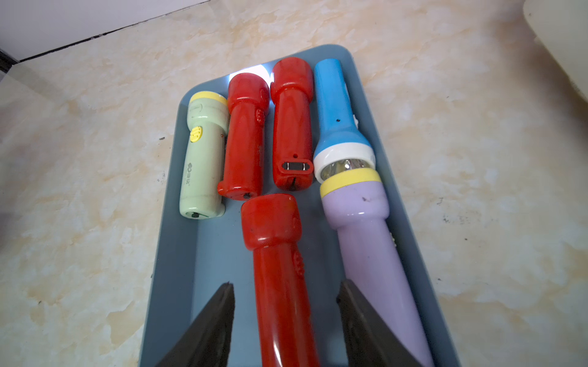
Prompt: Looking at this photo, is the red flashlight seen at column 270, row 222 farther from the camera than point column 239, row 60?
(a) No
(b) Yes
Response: (a)

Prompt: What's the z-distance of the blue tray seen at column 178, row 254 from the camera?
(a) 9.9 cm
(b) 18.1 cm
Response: (b)

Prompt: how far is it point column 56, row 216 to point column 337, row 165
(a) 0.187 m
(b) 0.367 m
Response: (b)

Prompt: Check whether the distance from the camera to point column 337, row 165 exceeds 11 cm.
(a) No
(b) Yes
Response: (b)

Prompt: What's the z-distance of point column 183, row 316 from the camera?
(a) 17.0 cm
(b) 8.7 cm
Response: (a)

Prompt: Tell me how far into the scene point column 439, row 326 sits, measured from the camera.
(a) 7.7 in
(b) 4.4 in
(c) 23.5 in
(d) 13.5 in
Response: (b)

